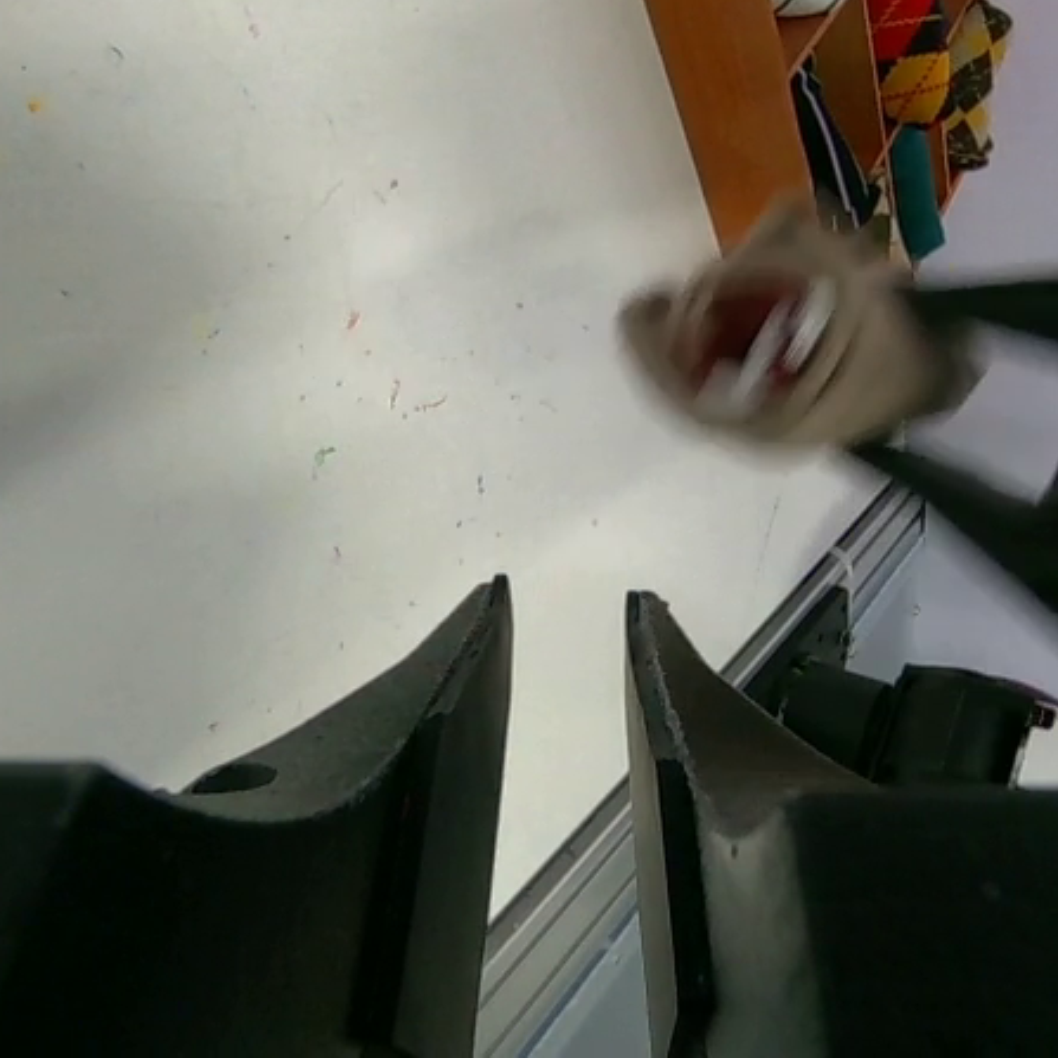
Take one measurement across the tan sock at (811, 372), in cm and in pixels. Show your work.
True size ≈ 4.7 cm
Opposite edges: (733, 250), (856, 441)
Size in pixels = √((856 − 733)² + (441 − 250)²) = 227 px
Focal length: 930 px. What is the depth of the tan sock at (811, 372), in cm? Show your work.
Depth = focal length × true size ÷ size in pixels = 930 × 4.7 ÷ 227 = 19.3 cm
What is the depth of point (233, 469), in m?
0.24
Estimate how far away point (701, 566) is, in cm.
47.2
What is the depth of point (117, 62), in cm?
19.9
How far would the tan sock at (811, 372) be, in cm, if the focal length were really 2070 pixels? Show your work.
Depth = focal length × true size ÷ size in pixels = 2070 × 4.7 ÷ 227 = 42.9 cm
